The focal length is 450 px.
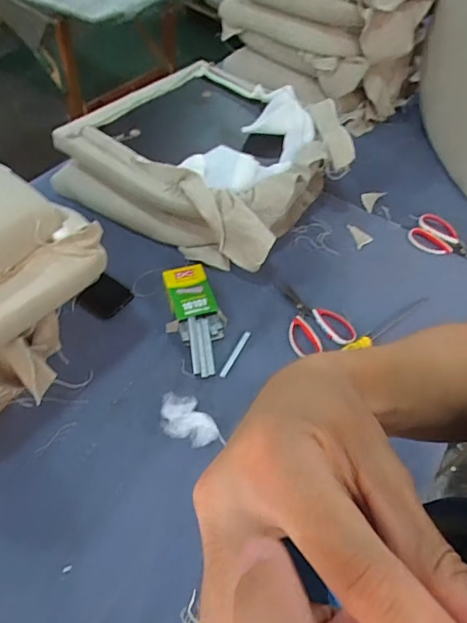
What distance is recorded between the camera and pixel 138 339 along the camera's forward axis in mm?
793

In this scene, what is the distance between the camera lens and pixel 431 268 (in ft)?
3.115

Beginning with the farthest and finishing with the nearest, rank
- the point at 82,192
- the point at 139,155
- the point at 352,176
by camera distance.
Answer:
the point at 352,176 > the point at 82,192 > the point at 139,155

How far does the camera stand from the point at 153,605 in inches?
23.72

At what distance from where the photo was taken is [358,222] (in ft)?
3.303

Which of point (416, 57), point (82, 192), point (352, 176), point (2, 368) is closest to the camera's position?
point (2, 368)

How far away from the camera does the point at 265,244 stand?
788 mm

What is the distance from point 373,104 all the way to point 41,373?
1085 millimetres

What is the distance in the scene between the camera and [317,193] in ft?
3.462

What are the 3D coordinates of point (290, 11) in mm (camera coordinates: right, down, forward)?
(143, -754, 1129)

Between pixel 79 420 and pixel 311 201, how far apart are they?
715 millimetres

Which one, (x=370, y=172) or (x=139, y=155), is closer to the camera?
(x=139, y=155)

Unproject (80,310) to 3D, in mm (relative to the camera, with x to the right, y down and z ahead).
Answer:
(-272, -2, 799)

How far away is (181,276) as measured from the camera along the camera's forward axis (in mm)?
828

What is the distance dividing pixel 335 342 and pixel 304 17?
0.868 meters

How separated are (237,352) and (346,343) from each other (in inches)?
7.73

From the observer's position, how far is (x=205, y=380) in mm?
747

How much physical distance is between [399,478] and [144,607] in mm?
579

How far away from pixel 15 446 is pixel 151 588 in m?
0.278

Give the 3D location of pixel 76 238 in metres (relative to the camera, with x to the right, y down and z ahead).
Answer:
(-0.187, -0.087, 0.534)

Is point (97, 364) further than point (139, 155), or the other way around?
point (139, 155)

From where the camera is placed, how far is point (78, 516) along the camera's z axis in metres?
0.629

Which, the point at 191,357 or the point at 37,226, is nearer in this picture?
the point at 37,226
